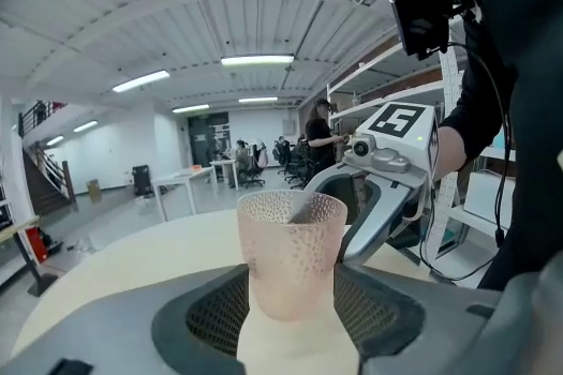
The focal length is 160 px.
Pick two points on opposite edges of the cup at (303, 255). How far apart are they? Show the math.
True size ≈ 6.3 cm
Opposite edges: (242, 255), (337, 255)
Size in the image = 337 - 242 = 95 px
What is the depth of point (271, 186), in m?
4.08
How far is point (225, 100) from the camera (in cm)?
478.1
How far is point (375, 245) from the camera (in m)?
0.12
